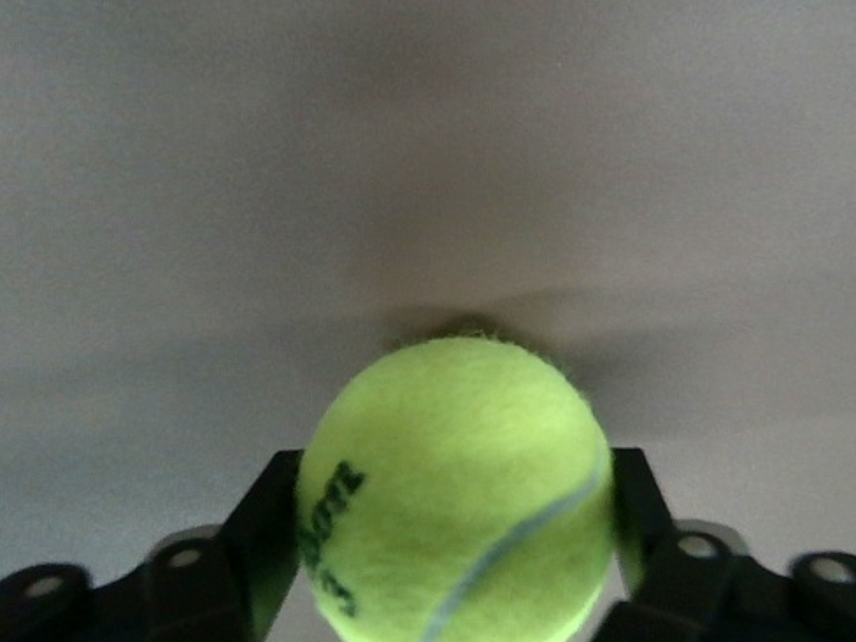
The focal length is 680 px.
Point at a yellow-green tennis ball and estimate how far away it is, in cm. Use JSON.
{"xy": [455, 479], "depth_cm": 11.8}
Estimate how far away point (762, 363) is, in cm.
17.2
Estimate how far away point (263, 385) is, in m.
0.168
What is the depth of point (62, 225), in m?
0.147
